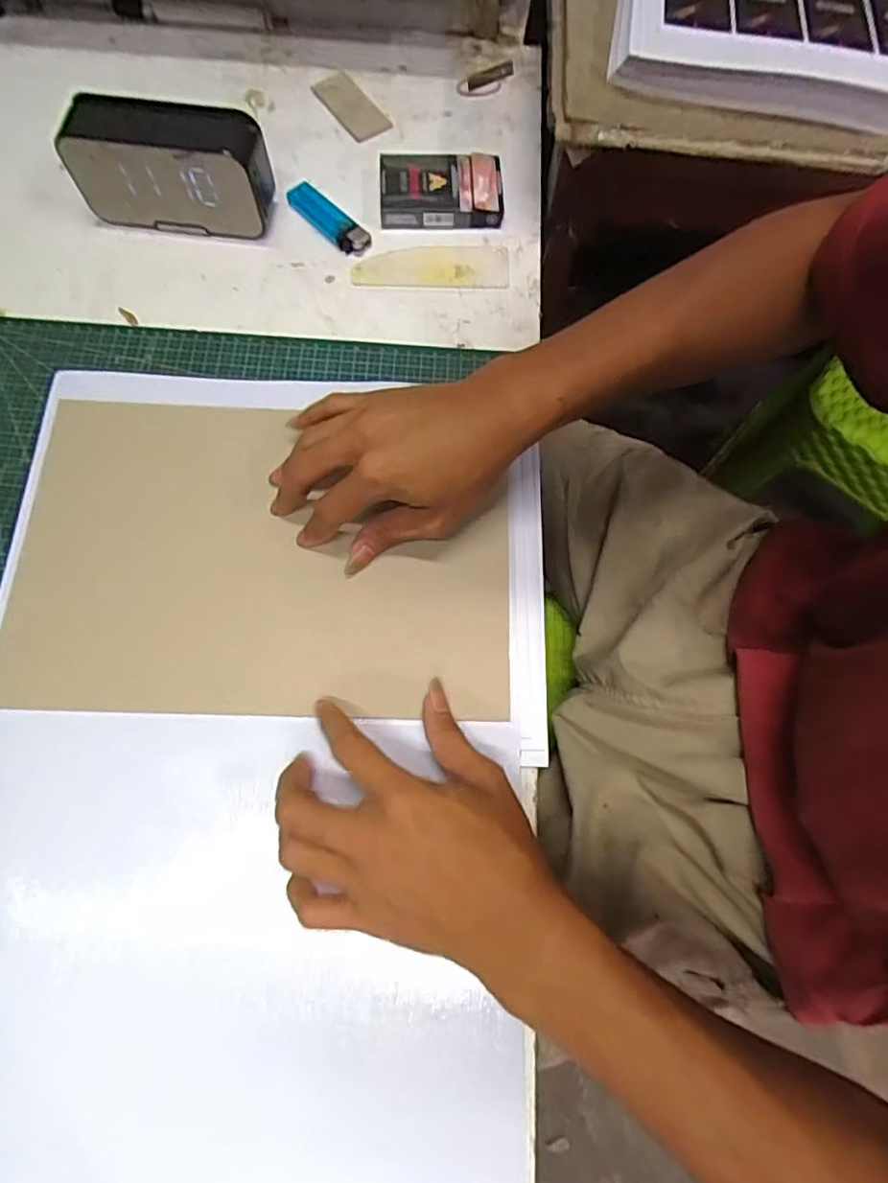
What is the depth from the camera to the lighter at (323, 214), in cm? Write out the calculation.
Edges: (291, 188), (365, 251)
Actual size across the line of sight: about 7.8 cm
Apparent size = sqrt((365 - 291)^2 + (251 - 188)^2) = 97 px
Focal length: about 590 px
Depth = focal length * actual size / apparent size = 590 * 7.8 / 97 = 47.4 cm
